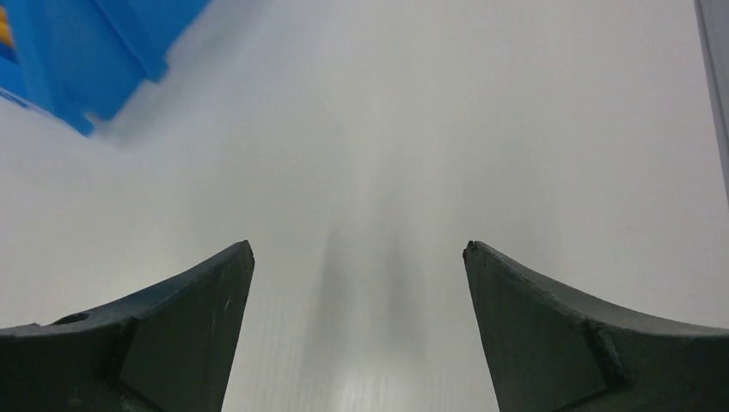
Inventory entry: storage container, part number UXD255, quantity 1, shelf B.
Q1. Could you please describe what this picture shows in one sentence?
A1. Two dark gripper fingers reach over a mostly bare, pale surface, with part of a blue plastic object visible in the upper left corner.

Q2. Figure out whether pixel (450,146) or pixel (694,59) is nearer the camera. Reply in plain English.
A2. The closer one is pixel (450,146).

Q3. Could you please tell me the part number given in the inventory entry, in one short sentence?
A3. The part number is UXD255.

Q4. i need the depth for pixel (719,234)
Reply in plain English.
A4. Around 29.4 cm.

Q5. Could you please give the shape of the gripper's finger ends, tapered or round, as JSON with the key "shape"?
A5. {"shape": "tapered"}

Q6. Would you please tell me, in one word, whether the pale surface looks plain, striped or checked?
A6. Plain

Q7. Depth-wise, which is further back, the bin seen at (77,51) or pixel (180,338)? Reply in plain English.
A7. I'd go with the bin seen at (77,51).

